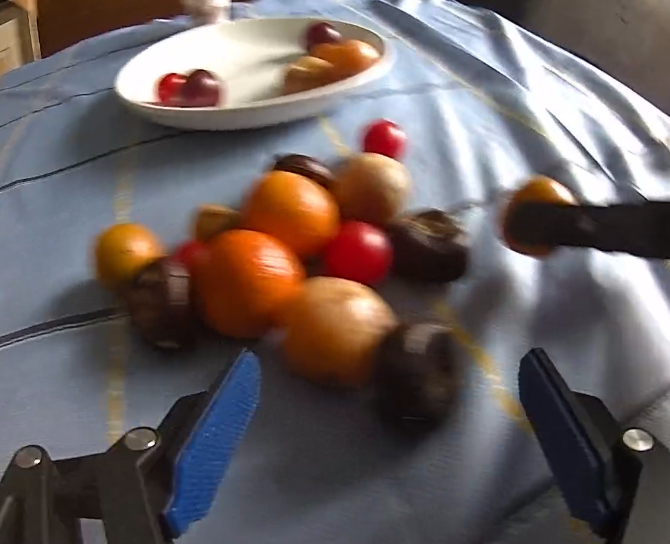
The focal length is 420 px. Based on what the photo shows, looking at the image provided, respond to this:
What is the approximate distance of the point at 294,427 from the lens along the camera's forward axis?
0.156 meters

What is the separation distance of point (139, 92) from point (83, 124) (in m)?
0.074

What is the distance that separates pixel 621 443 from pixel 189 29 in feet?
2.210

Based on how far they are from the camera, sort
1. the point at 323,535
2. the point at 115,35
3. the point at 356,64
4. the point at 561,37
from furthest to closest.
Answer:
the point at 561,37, the point at 115,35, the point at 356,64, the point at 323,535

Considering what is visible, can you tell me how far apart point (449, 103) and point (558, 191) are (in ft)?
0.688

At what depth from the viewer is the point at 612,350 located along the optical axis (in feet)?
0.545

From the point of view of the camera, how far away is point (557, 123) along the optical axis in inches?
12.25

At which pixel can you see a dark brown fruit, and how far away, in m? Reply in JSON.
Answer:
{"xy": [419, 379], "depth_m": 0.135}

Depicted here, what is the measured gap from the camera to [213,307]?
0.171 metres

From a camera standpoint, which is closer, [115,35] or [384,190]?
[384,190]

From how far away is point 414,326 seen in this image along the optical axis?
145 millimetres

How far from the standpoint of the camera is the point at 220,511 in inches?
5.15

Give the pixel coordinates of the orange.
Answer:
(539,197)

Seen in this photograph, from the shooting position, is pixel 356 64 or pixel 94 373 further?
pixel 356 64

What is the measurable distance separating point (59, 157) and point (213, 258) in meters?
0.248

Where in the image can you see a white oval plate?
(154, 105)

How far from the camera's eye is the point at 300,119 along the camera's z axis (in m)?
0.322

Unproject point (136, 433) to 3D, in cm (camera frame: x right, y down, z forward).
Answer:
(-4.2, 3.4, 7.7)

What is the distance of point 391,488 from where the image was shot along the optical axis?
0.435 feet

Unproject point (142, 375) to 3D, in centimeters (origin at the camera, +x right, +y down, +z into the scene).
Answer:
(-8.8, 4.7, 17.4)
